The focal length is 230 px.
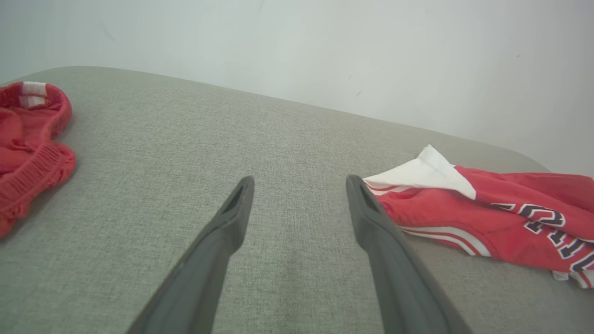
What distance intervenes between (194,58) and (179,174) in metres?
0.445

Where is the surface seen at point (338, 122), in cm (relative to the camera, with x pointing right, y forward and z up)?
(6.6, 36.9, 9.0)

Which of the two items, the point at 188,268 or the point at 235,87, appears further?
the point at 235,87

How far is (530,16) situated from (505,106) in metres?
0.235

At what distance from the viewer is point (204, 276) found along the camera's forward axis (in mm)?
63

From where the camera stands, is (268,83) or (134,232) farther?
(268,83)

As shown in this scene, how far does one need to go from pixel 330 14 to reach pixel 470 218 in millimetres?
499

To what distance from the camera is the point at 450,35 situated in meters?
0.525

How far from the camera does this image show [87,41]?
1.553ft

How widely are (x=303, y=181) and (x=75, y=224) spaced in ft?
0.591

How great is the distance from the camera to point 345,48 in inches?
20.83

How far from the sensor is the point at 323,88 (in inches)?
22.88

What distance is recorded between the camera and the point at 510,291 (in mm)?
193

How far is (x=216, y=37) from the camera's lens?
1.627ft

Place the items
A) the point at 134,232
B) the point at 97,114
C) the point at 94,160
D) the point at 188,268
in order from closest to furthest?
the point at 188,268 → the point at 134,232 → the point at 94,160 → the point at 97,114

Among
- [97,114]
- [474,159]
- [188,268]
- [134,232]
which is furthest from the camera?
[474,159]

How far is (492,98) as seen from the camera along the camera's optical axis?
62.5 cm

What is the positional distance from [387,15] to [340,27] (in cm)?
10.7

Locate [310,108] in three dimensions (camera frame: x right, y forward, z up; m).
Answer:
(0.021, 0.390, 0.119)

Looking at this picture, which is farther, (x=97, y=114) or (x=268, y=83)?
(x=268, y=83)

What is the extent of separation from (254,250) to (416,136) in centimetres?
37.5

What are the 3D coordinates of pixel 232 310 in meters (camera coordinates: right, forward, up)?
(-0.041, 0.135, -0.082)

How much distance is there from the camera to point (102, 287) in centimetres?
12.7
